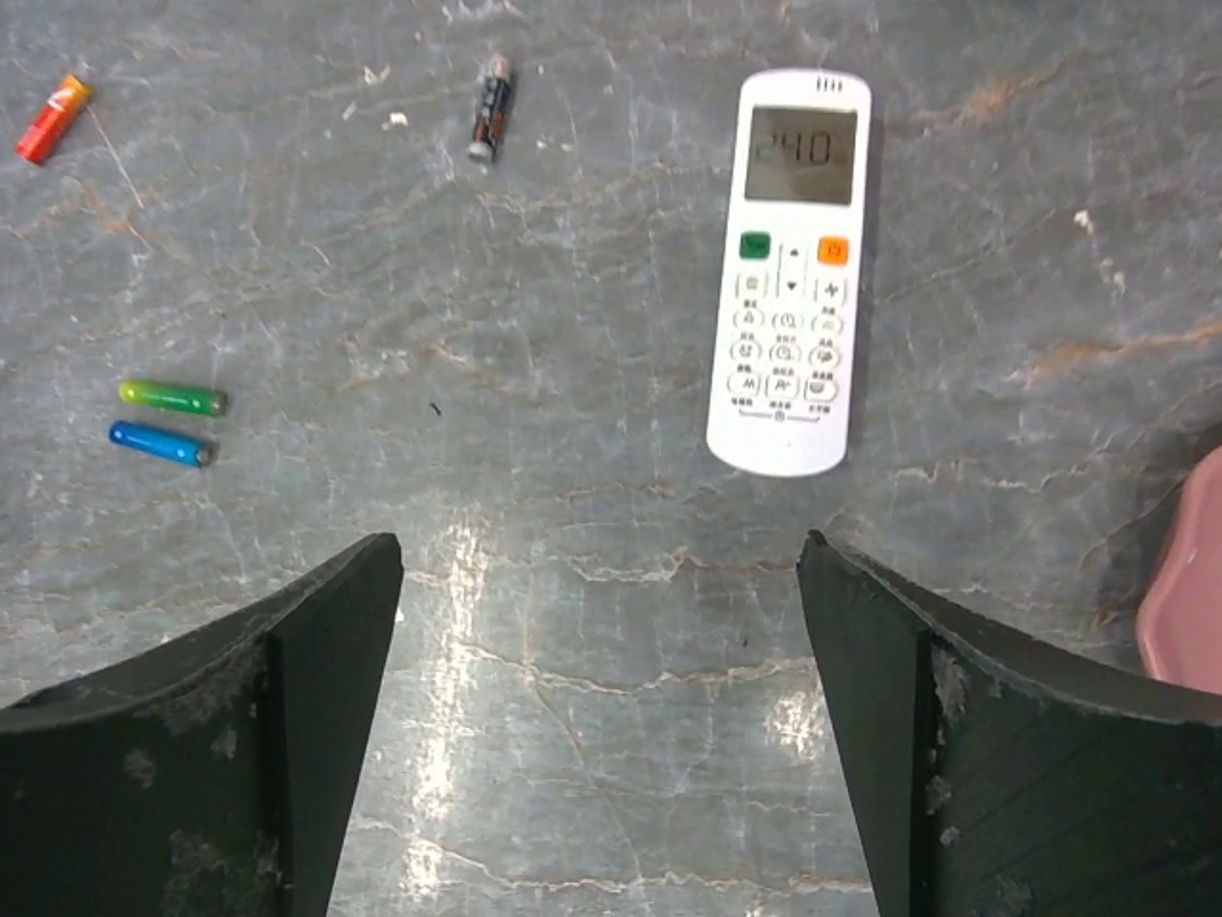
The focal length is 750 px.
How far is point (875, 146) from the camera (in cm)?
27.7
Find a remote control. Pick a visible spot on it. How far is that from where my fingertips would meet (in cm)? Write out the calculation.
Where the fingertips would meet: at (596, 551), depth ≈ 14.9 cm
Remote control: at (793, 268), depth ≈ 25.4 cm
Ahead = object depth - fingertip depth = 25.4 - 14.9 = 10.5 cm
Right of the fingertips ≈ 6.5 cm
Down from the fingertips ≈ -8.3 cm
Straight-line distance = sqrt(ahead^2 + right^2 + down^2) = sqrt(10.5^2 + 6.5^2 + (-8.3)^2) = 14.9 cm
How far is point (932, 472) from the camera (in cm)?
25.9
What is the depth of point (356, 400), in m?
0.297
